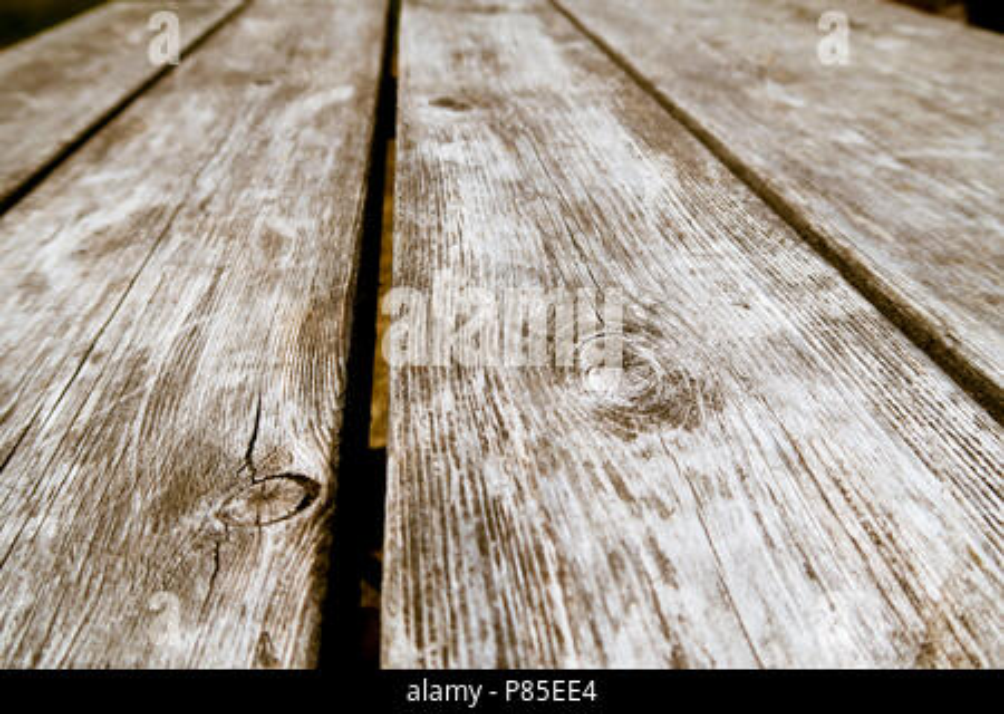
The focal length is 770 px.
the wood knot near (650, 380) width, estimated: 3.5 cm
